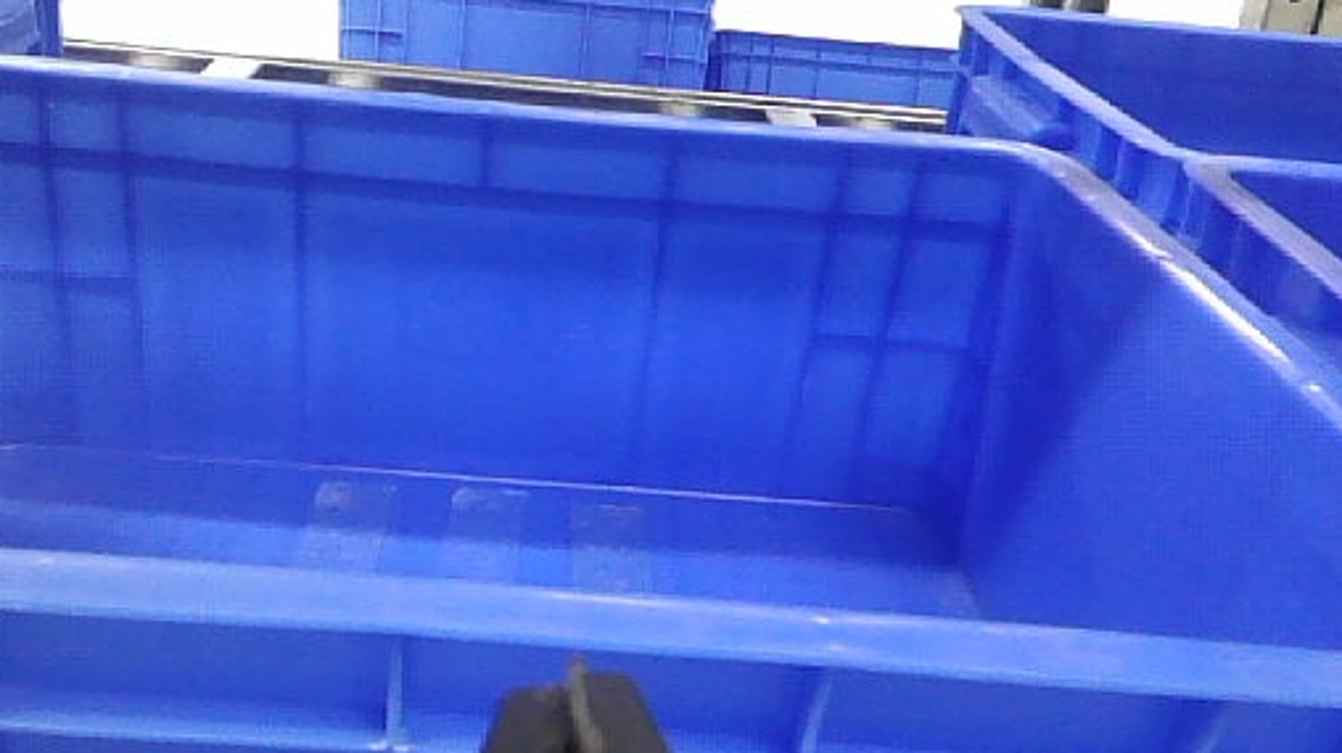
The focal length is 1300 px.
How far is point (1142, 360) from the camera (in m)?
0.388
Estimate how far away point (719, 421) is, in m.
0.535
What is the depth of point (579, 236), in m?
0.496
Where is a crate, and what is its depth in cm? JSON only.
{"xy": [408, 11], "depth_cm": 152.9}
